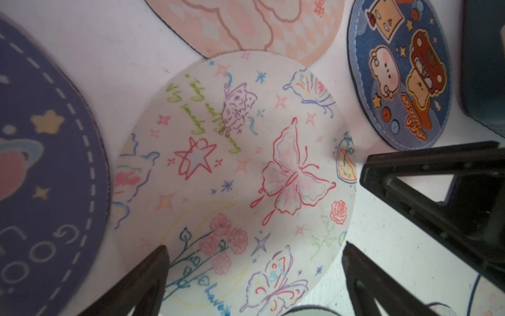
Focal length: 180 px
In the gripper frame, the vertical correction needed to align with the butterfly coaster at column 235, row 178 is 20 millimeters up.
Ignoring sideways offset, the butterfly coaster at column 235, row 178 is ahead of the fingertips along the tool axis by 38 millimeters.
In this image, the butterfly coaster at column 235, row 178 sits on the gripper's left.
